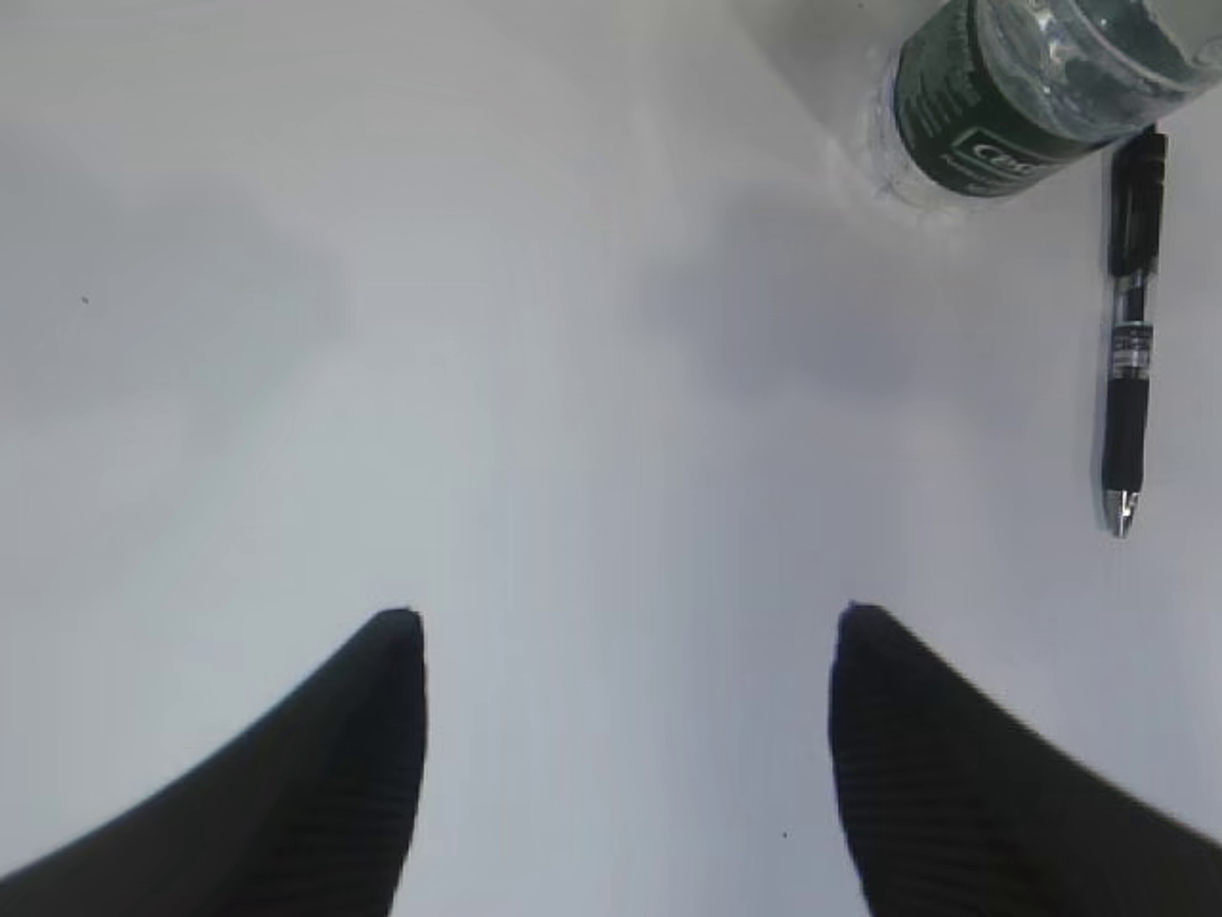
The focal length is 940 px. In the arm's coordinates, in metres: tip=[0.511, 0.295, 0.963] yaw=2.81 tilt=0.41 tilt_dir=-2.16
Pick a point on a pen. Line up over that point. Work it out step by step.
Pen: at (1138, 167)
Going straight down, the gripper lands at: (556, 543)
Gap right in the picture: about 0.198 m
Gap up in the picture: about 0.129 m
Picture right, in the arm's axes = (cos(yaw), sin(yaw)) = (cos(2.81), sin(2.81)) = (-0.946, 0.326)
Picture up, in the arm's axes = (-sin(yaw), cos(yaw)) = (-0.326, -0.946)
Move = gap right * picture right + gap up * picture up = 0.198 * (-0.946, 0.326) + 0.129 * (-0.326, -0.946) = (-0.229, -0.057) m
Goal = tip + move = (0.511, 0.295) + (-0.229, -0.057) = (0.282, 0.238) m
Distance to move = sqrt((-0.229)^2 + (-0.057)^2) = 0.236 m
Lined up before the move (within 0.02 m)? 0.236 >= 0.02, so no
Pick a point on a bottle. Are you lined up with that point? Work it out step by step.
Bottle: at (1003, 90)
Going straight down, the gripper lands at: (556, 543)
Gap right in the picture: about 0.109 m
Gap up in the picture: about 0.123 m
Picture right, in the arm's axes = (cos(yaw), sin(yaw)) = (cos(2.81), sin(2.81)) = (-0.946, 0.326)
Picture up, in the arm's axes = (-sin(yaw), cos(yaw)) = (-0.326, -0.946)
Move = gap right * picture right + gap up * picture up = 0.109 * (-0.946, 0.326) + 0.123 * (-0.326, -0.946) = (-0.143, -0.081) m
Goal = tip + move = (0.511, 0.295) + (-0.143, -0.081) = (0.368, 0.214) m
Distance to move = sqrt((-0.143)^2 + (-0.081)^2) = 0.164 m
Lined up (within 0.02 m)? 0.164 >= 0.02, so no
